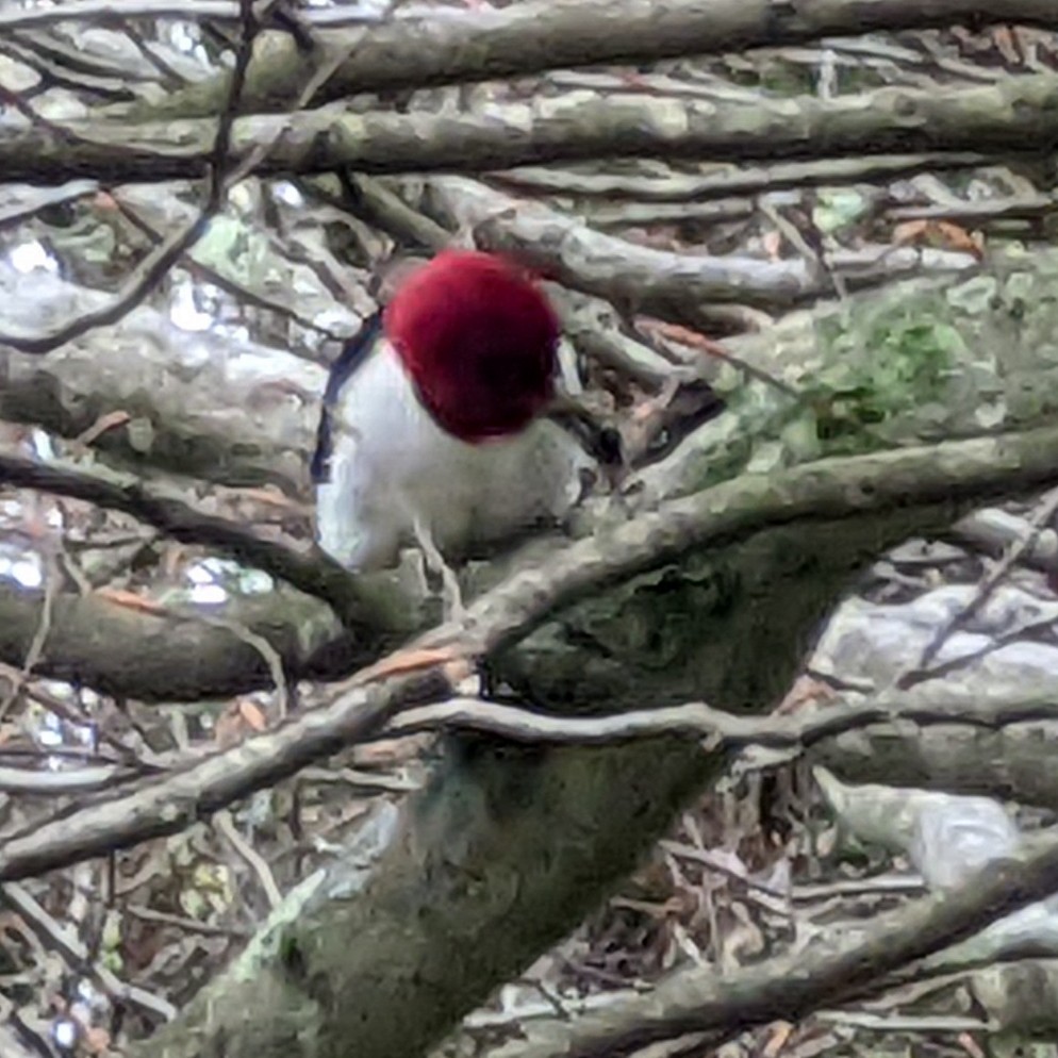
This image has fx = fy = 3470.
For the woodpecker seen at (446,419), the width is 0.067 m.
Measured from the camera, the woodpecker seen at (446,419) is 0.820 m away.
